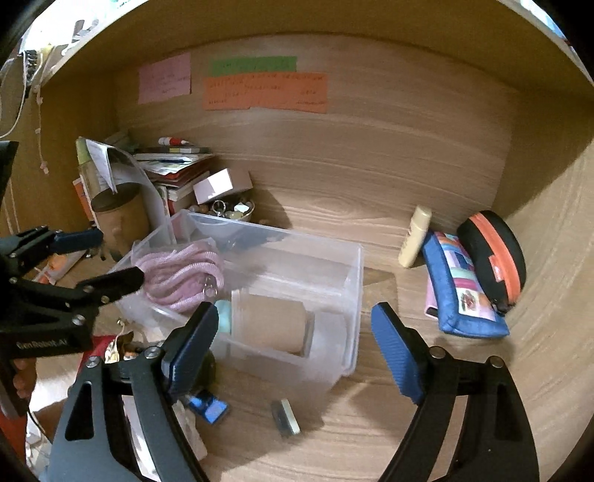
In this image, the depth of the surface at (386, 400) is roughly 17.9 centimeters.
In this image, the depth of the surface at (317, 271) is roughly 30.3 centimeters.
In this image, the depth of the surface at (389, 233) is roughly 37.8 centimeters.
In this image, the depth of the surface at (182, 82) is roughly 29.8 centimeters.
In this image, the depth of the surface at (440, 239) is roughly 30.0 centimeters.
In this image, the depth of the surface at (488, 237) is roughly 22.0 centimeters.
